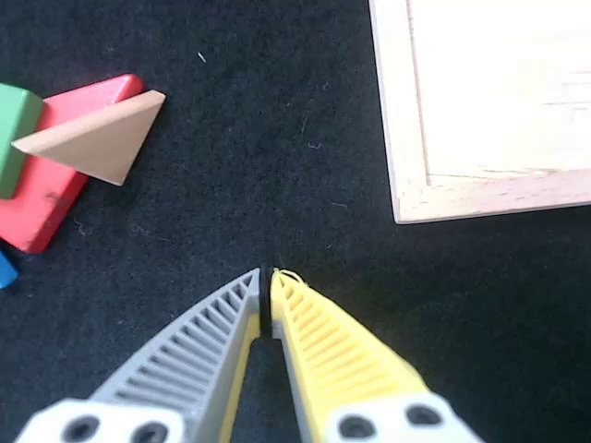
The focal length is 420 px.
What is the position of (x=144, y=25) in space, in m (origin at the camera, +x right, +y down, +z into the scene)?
(-0.049, -0.067, 0.148)

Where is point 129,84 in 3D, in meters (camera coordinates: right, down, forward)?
(-0.051, -0.043, 0.138)

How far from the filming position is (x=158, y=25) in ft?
0.485

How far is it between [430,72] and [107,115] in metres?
0.102

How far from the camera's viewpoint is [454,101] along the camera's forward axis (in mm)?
135

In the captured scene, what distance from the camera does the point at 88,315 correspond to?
14.1cm

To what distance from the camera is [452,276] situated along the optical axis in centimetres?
13.1

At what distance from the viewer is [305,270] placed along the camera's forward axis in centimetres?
13.5

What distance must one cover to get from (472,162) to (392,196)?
2.8cm

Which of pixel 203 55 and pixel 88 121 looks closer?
pixel 88 121

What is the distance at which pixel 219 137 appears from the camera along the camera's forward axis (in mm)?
142

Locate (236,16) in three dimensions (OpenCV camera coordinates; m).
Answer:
(-0.017, -0.069, 0.145)

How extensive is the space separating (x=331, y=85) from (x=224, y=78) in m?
0.037

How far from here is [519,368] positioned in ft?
0.414

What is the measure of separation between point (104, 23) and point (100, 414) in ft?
0.435

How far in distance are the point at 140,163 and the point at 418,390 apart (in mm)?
110

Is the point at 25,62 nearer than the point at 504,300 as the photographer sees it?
No

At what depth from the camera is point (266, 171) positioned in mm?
140

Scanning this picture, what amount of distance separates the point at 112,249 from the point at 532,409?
14.1cm

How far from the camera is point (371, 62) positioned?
0.139 metres
